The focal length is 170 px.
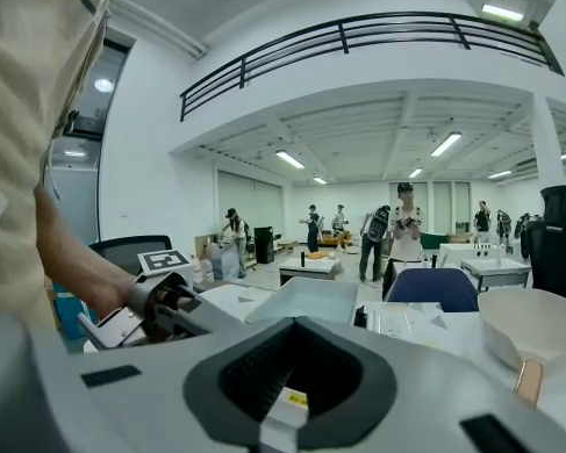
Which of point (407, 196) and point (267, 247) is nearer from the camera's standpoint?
point (407, 196)

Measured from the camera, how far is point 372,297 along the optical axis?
2.496 meters

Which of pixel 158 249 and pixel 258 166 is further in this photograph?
pixel 258 166

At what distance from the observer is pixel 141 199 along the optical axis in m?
2.518

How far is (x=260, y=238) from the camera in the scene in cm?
501.2

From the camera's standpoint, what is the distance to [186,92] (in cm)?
285.6

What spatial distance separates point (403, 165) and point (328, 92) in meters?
4.195

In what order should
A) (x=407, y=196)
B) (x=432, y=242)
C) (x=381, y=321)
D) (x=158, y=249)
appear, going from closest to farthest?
(x=381, y=321) → (x=158, y=249) → (x=407, y=196) → (x=432, y=242)

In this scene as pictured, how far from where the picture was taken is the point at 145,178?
2.567 m

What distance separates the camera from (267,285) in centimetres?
343.0

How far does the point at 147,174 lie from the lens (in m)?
2.582

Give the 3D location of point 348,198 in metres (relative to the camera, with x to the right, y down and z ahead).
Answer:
(2.033, -0.907, 5.266)

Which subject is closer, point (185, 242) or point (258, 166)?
point (185, 242)

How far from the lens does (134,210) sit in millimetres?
2418

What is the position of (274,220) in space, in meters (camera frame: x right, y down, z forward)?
(-0.284, -0.223, 6.087)

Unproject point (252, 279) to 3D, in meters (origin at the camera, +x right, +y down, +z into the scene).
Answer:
(-0.676, 1.166, 3.778)

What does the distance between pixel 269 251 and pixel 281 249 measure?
84.4 cm

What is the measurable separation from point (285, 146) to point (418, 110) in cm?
269.0

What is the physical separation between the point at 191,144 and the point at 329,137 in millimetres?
2619

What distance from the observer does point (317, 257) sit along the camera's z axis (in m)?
3.987

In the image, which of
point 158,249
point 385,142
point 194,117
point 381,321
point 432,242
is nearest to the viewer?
point 381,321

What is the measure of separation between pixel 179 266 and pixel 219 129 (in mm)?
2768

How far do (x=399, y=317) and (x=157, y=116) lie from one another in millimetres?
4112
